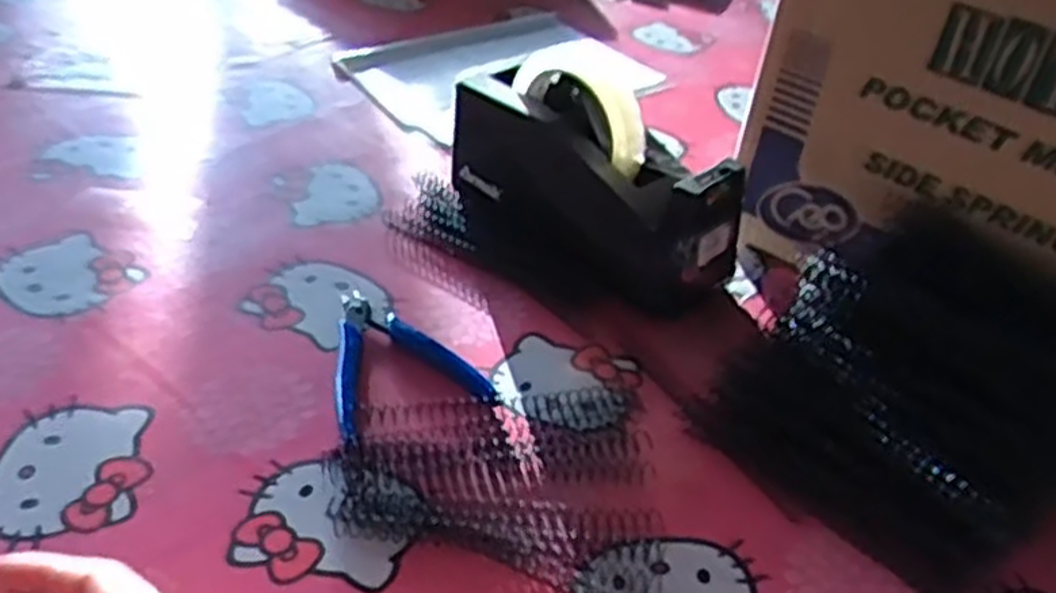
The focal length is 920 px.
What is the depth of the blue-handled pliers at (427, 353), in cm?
52.8
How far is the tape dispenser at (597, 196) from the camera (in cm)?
59.7
